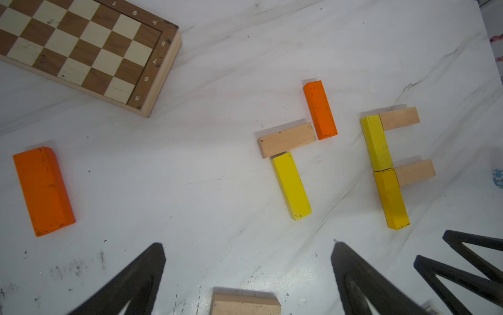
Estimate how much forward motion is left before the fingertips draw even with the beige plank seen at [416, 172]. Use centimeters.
roughly 19.8cm
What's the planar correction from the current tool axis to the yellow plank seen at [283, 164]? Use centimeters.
right 5.0cm and down 4.2cm
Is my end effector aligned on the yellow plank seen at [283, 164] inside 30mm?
no
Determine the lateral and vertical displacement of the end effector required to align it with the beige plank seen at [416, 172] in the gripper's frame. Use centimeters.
right 29.2cm and down 7.8cm
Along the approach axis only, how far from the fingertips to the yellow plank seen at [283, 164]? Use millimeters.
roughly 160mm
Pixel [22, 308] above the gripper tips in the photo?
no
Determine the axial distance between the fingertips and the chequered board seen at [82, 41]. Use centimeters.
roughly 18.1cm
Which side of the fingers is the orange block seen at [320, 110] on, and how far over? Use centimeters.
right 11.4cm
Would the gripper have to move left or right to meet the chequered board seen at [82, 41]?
left
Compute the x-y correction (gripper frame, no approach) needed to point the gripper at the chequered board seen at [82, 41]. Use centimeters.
left 19.8cm and up 10.5cm
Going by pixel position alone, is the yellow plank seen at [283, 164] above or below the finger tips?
above
